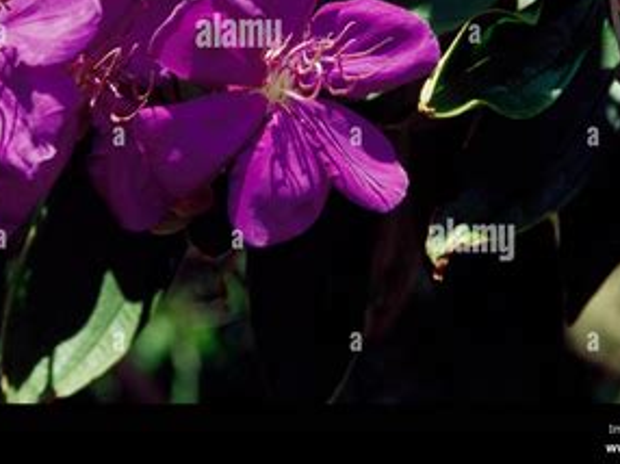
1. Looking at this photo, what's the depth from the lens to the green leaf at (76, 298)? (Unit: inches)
About 24.8 in
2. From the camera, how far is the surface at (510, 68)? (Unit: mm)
About 567 mm
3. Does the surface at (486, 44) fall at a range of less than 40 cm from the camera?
Nope
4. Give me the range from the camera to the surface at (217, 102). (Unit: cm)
About 54.0 cm
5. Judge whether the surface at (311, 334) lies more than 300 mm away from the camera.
Yep
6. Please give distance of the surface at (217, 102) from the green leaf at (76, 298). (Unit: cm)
About 11.5 cm
